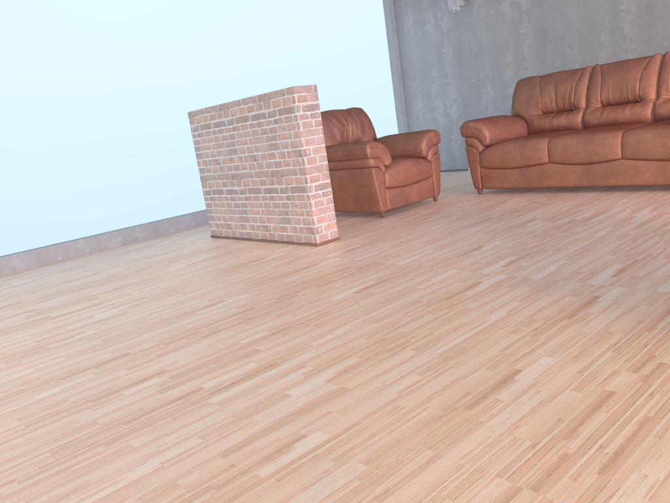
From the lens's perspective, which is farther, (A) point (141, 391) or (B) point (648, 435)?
(A) point (141, 391)

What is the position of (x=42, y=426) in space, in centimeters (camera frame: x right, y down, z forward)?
(-91, 54, 180)

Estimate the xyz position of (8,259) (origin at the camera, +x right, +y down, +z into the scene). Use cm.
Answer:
(-263, 6, 468)

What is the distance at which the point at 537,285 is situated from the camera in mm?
2449

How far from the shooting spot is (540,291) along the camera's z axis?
2.37 metres

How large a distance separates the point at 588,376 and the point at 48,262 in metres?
4.52

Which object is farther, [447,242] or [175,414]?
[447,242]

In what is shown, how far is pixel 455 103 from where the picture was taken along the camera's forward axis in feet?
23.5

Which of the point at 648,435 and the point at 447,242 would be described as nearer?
the point at 648,435

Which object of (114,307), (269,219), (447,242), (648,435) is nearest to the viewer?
(648,435)

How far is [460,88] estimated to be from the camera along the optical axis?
7.04m

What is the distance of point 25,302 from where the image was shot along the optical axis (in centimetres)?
355

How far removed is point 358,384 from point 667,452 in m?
0.83

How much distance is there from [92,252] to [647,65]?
4882 millimetres

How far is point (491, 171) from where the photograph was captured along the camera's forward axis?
500 centimetres

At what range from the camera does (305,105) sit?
3.79 meters

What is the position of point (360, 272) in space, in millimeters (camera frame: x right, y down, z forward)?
(134, 110, 3093)

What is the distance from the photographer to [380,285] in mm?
2792

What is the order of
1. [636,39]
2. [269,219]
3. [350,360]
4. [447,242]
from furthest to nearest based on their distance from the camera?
1. [636,39]
2. [269,219]
3. [447,242]
4. [350,360]

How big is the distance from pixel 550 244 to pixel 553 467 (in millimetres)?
2024

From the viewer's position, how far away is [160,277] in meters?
3.69

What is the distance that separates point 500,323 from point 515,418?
668 mm

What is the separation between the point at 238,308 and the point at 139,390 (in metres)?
0.85
